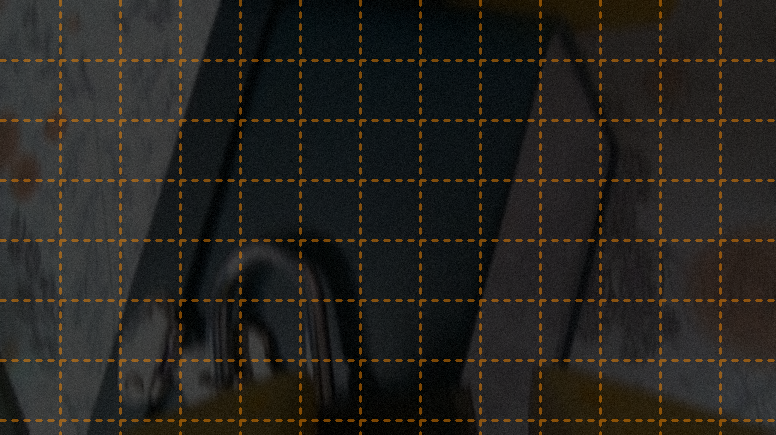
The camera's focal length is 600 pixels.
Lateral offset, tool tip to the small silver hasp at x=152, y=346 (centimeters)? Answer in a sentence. The lateral shift required before the jaws line up with the small silver hasp at x=152, y=346 is 5.6 centimetres left.
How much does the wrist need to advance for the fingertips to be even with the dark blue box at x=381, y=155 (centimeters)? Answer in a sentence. The dark blue box at x=381, y=155 lies ahead of the gripper tips, along the gripper axis, by 3.6 centimetres.
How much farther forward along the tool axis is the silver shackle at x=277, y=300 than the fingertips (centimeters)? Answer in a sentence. The gripper's remaining advance to be level with the silver shackle at x=277, y=300 is 2.9 centimetres.
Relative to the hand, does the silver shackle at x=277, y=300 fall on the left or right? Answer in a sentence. The silver shackle at x=277, y=300 lies to the gripper's left.
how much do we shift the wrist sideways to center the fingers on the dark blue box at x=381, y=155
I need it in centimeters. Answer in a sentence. Measured left/right from the fingertips, the dark blue box at x=381, y=155 sits 0.7 centimetres left.
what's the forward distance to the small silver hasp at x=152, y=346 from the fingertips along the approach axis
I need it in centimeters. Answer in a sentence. Ignoring sideways offset, the small silver hasp at x=152, y=346 is ahead of the fingertips along the gripper's pointing direction by 2.7 centimetres.
